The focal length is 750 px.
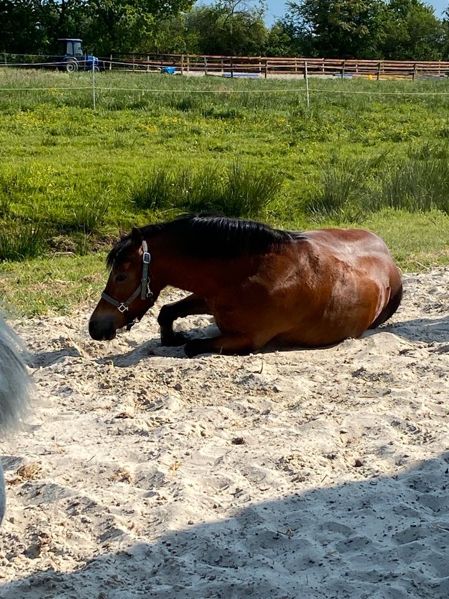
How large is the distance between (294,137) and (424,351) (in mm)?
13239

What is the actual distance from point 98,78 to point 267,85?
7.62 metres

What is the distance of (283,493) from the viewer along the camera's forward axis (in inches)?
138

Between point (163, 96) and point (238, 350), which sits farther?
point (163, 96)

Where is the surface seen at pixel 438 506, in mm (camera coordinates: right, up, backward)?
(965, -934, -3387)

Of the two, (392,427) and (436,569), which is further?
(392,427)

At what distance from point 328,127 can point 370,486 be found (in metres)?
16.9

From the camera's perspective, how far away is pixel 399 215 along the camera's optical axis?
37.7ft

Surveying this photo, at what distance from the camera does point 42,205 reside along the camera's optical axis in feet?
35.7

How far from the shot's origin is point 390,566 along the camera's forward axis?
2920mm

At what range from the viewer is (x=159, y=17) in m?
55.9

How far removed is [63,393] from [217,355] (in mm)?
1132

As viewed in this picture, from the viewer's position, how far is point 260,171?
13.1 meters

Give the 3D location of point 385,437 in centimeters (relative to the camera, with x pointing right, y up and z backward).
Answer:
(88, -75, -409)

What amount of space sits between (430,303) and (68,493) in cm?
429

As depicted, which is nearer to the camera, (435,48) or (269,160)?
(269,160)

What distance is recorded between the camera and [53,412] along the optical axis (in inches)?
179

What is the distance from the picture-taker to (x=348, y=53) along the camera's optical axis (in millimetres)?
69812

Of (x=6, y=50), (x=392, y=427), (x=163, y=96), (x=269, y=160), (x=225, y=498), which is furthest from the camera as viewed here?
(x=6, y=50)

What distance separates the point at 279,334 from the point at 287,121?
15.1 m

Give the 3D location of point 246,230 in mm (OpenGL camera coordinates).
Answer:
(162, 503, -5477)

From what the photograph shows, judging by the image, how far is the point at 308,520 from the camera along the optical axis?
3266mm

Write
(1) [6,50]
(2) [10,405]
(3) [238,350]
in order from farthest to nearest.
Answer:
(1) [6,50] > (3) [238,350] > (2) [10,405]
